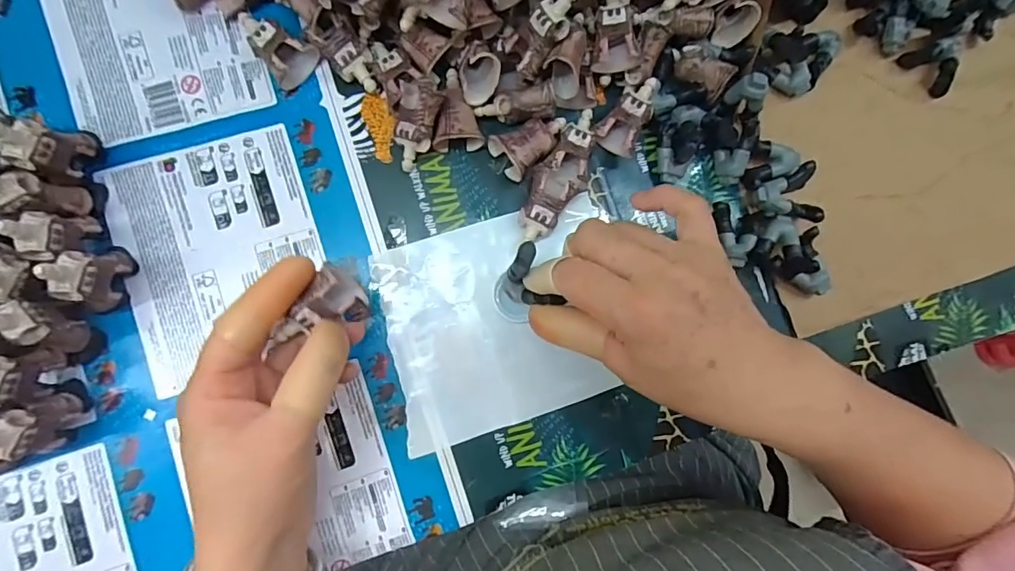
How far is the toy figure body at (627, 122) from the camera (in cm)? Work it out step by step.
Endpoints: (651, 77), (612, 154)
Actual span ≈ 5.4 cm
Span in the image = √((651 - 612)² + (154 - 77)²) = 86 px
Focal length ≈ 490 px
Distance = focal length × actual span / span in the image = 490 × 5.4 / 86 = 30.8 cm
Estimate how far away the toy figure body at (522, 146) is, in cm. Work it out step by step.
Endpoints: (564, 118), (506, 177)
Actual span ≈ 5.1 cm
Span in the image = √((564 - 506)² + (177 - 118)²) = 83 px
Distance = focal length × actual span / span in the image = 490 × 5.1 / 83 = 30.1 cm
